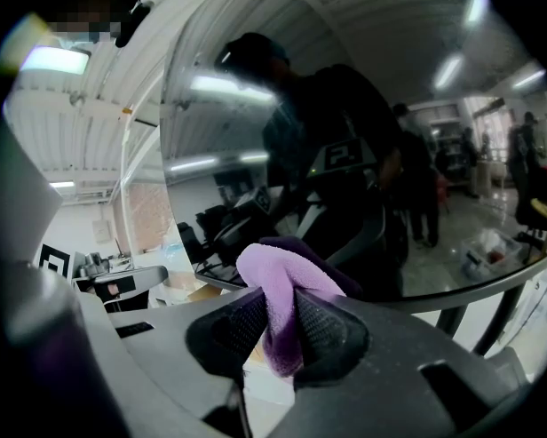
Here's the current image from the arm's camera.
**Question:** what is distance of the spot at 281,324 to the camera
Report lengths in centimeters.
**Answer:** Roughly 8.7 cm.

**Question:** What is the depth value of the cloth at 281,298, in centimeters?
**Answer:** Roughly 9.3 cm.

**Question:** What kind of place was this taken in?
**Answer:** It looks like an indoor workshop or lab with a white ribbed ceiling and bright strip lights.

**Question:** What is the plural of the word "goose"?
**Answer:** Geese

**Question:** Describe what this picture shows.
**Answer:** A gripper holds a soft pinkish-purple cloth against a large, shiny dark panel that reflects a person in a cap and a room with other people in it.

**Question:** What is the distance between the spot at 243,256 and the spot at 277,301, measured point to point, in centimeters?
**Answer:** Roughly 4.5 cm.

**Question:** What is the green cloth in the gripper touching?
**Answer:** The cloth is actually pinkish-purple, and it is up against a dark, glossy, reflective panel.

**Question:** From this vantage point, how far off is the spot at 281,271, in centimeters?
**Answer:** Roughly 9.6 cm.

